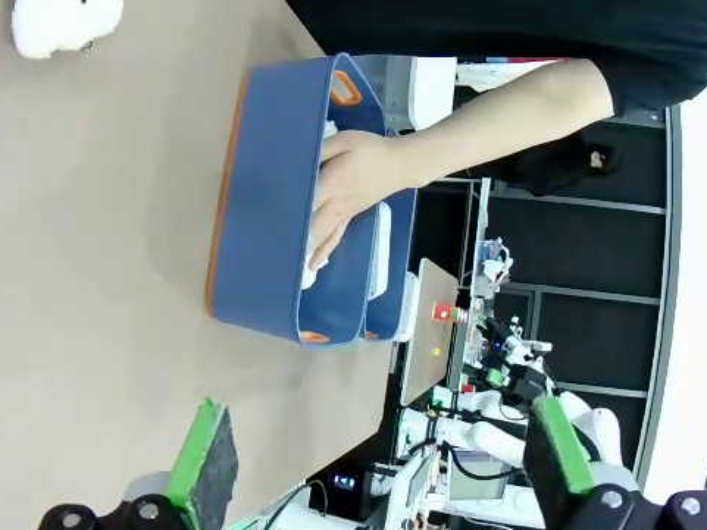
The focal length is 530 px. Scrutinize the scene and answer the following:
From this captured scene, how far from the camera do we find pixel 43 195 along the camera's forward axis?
285 mm

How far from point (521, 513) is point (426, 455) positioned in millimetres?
1811

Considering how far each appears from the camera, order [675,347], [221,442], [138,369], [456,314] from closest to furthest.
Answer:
[221,442]
[138,369]
[456,314]
[675,347]

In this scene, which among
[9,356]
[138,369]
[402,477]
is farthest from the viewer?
[402,477]

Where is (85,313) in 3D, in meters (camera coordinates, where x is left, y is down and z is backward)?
(0.183, 0.033, -0.333)

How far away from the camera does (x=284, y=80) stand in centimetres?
47.2

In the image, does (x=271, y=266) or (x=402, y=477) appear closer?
(x=271, y=266)

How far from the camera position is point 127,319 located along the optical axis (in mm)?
373

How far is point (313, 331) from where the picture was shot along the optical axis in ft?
1.99

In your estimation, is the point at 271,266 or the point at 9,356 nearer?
the point at 9,356

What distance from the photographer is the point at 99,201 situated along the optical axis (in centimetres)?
33.3

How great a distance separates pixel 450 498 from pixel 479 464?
1.29 meters

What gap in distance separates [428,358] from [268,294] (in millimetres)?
1963

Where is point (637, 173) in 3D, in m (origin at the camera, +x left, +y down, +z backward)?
(-2.289, -0.738, -3.847)

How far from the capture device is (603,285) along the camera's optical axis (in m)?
3.98

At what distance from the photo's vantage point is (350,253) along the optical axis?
2.079 feet

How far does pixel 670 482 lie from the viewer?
360.4cm

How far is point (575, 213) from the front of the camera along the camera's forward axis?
406.8 cm

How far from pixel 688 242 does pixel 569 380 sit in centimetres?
149.2

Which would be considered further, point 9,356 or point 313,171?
point 313,171

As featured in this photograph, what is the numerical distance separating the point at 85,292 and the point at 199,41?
0.747ft

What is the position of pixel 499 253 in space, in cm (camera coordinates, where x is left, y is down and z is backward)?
(-116.9, -9.5, -417.8)

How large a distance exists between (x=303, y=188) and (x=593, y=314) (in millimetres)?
4118
